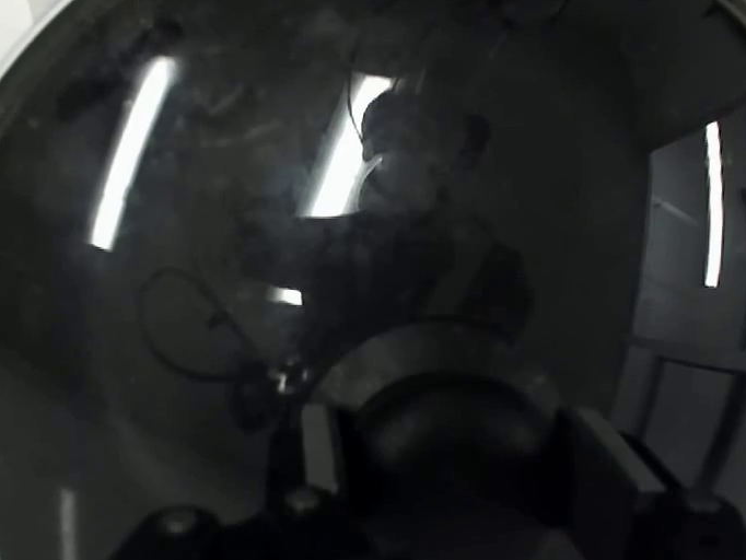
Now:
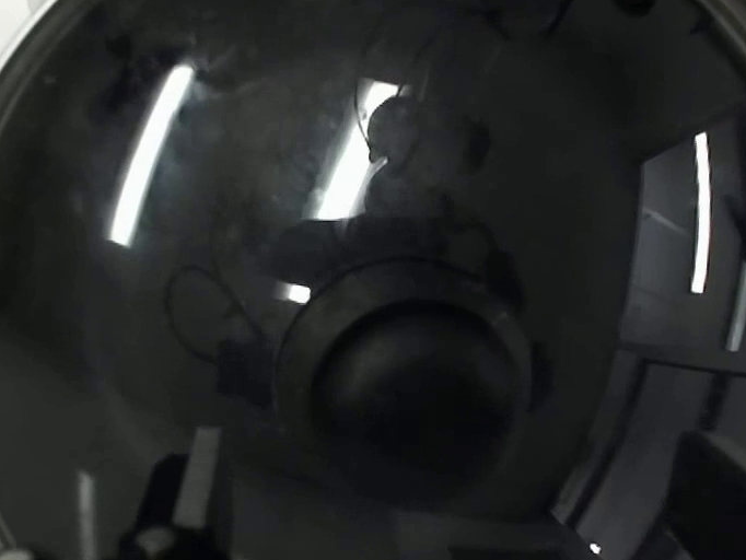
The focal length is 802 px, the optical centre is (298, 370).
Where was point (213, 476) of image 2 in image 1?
on the gripper
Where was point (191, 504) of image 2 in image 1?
on the gripper
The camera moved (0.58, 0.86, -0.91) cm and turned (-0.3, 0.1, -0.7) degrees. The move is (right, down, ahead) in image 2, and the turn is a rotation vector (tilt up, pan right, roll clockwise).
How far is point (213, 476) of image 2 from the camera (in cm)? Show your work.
Same point in image 1: it moves with the camera, so can't triangulate
Estimated depth: about 13.6 cm
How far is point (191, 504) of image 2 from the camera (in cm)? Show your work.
Same point in image 1: it moves with the camera, so can't triangulate
Estimated depth: about 12.8 cm
